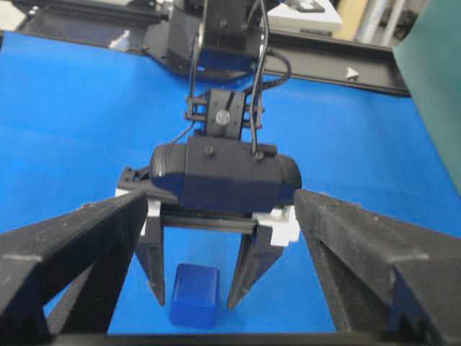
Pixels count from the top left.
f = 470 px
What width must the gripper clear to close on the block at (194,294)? Just about 0.038 m.
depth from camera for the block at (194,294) Approximately 0.397 m.
